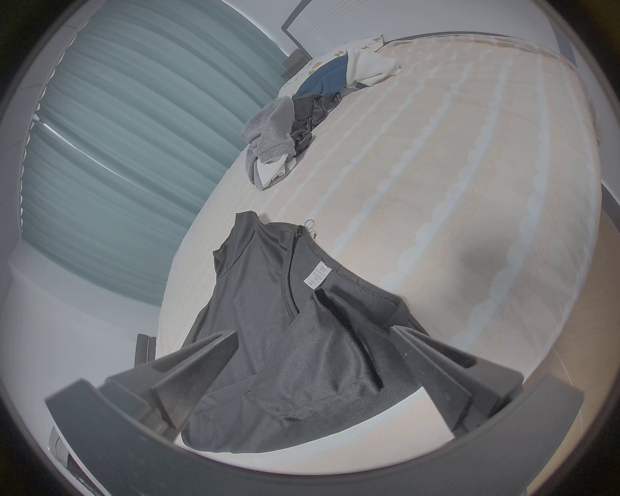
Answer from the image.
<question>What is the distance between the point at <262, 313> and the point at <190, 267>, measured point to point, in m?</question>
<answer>Close to 0.621 meters.</answer>
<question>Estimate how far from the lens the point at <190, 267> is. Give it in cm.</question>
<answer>It's about 64.5 centimeters away.</answer>
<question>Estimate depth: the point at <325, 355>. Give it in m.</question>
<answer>The camera is 0.142 meters from the point at <325, 355>.</answer>
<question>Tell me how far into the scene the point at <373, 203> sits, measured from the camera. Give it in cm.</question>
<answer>Its depth is about 18.8 centimeters.</answer>
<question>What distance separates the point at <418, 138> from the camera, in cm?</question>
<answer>That's 17.6 centimeters.</answer>
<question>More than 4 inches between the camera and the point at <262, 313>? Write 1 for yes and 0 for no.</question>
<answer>1</answer>
